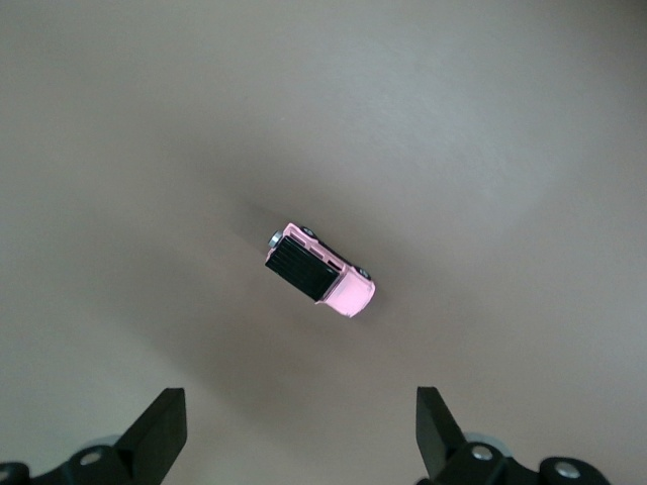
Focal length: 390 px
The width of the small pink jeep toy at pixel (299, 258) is 5.7 centimeters.
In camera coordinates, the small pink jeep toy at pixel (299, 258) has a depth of 41.2 centimeters.
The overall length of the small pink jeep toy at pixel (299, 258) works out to 12.8 centimeters.
